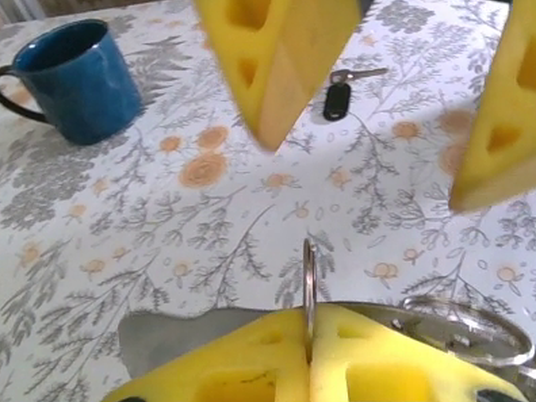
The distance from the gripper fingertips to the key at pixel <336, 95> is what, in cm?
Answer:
36.9 cm.
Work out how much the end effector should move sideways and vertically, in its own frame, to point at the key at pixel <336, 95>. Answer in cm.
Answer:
Right by 2.7 cm and down by 9.1 cm.
